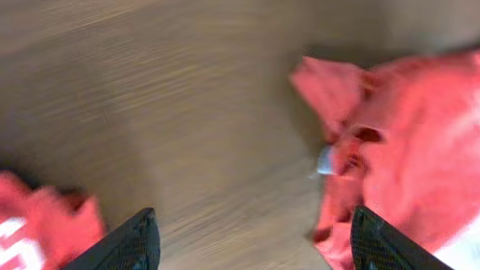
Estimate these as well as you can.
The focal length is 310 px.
In which lateral direction, left or right, does the fabric at column 443, row 123 sit relative to the gripper? Tell me briefly.

Confirmed: right.

